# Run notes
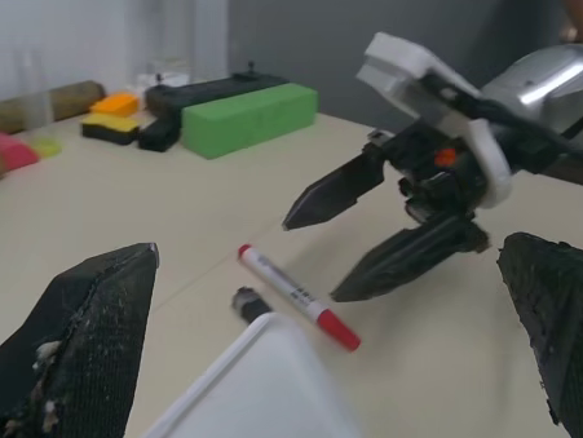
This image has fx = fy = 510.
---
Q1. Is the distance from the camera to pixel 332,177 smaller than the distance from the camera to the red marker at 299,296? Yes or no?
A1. Yes

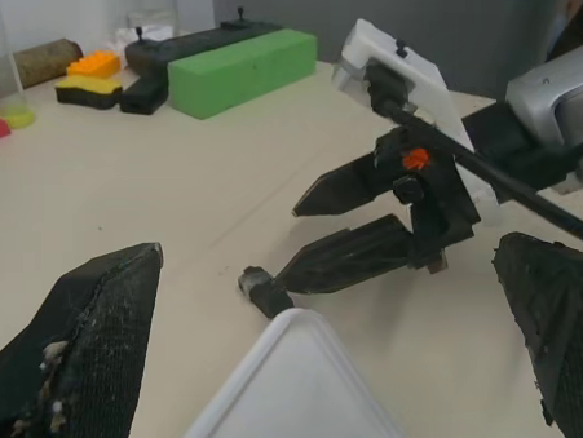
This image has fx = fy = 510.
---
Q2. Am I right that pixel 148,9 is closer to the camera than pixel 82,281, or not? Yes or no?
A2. No

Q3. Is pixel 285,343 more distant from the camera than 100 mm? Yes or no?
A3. Yes

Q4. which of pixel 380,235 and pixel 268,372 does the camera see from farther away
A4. Farther: pixel 380,235

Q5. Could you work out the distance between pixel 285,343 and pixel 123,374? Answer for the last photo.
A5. Somewhere around 134 mm.

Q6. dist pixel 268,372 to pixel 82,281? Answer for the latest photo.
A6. I'd say 132 mm.

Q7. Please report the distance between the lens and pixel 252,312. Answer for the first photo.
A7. Somewhere near 387 mm.

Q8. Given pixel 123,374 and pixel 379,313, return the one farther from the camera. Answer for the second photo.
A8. Pixel 379,313 sits farther back.

